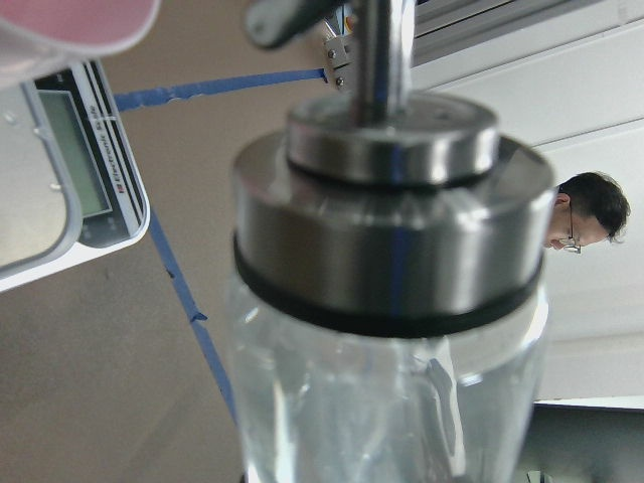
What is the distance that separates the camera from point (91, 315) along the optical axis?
21.2 centimetres

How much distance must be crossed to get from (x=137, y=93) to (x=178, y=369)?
0.16 m

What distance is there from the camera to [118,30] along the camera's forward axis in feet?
0.34

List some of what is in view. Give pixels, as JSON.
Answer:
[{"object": "glass", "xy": [392, 392]}]

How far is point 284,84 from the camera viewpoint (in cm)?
44.5

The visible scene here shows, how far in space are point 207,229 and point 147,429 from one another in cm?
12.3

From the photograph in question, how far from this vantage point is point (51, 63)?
0.09 metres

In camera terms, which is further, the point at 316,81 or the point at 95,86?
the point at 316,81

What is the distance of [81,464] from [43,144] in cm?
13.1

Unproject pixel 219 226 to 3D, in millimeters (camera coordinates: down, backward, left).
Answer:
(-9, -312, 69)

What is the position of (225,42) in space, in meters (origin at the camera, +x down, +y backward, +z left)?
(-0.154, -0.363, 0.076)

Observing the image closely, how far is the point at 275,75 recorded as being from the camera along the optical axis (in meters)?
0.43

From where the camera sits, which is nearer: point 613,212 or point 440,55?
point 440,55

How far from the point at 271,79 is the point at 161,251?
227 millimetres

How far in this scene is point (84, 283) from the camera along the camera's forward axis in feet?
0.69

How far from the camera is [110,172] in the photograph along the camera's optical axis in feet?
0.70

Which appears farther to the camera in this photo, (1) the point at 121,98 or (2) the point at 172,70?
(2) the point at 172,70

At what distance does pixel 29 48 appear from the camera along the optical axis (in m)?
0.08
